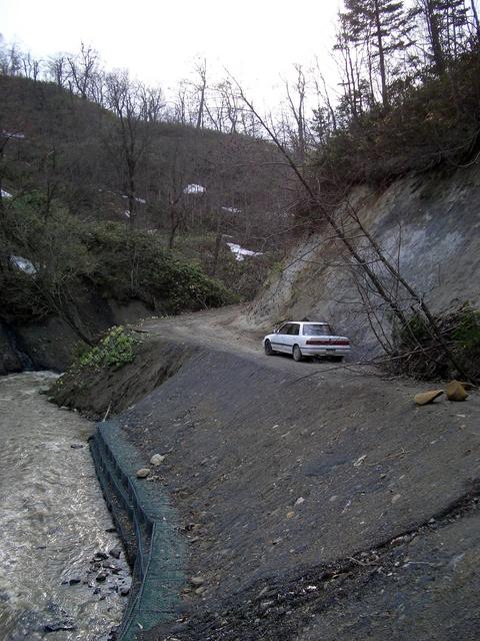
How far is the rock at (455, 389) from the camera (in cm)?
732.4
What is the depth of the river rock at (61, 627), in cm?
632.8
